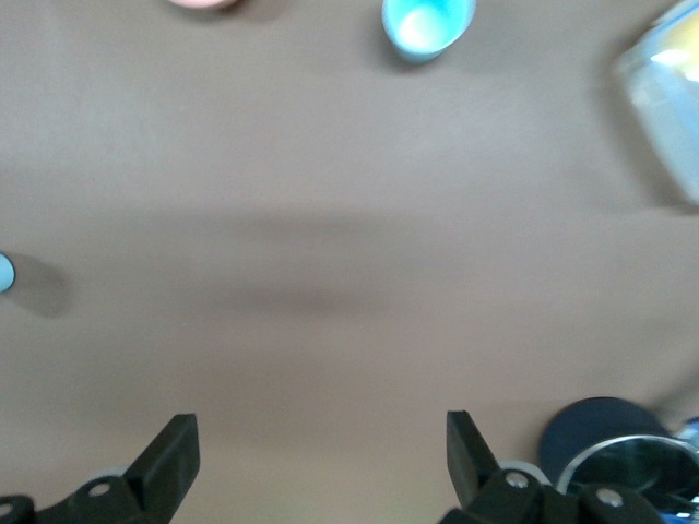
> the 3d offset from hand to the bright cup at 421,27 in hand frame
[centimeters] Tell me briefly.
8.7 cm right, 27.8 cm up and 31.9 cm forward.
